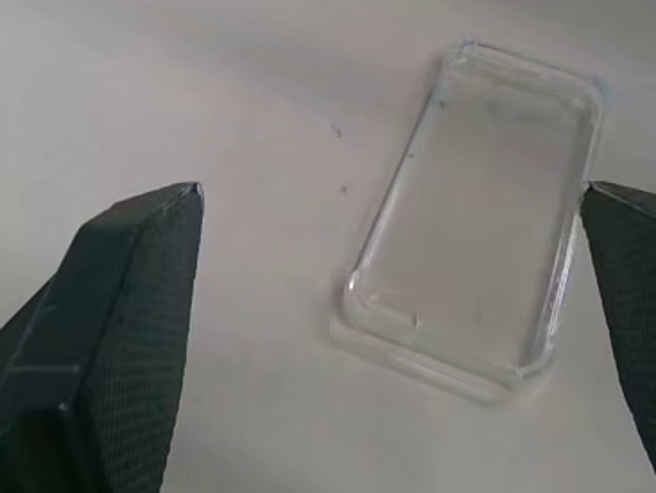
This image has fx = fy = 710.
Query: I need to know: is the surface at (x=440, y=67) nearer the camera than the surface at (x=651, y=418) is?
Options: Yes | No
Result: No
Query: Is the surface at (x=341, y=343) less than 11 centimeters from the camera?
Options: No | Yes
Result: No
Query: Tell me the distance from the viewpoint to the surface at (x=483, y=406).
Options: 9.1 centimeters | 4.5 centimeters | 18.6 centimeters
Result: 18.6 centimeters
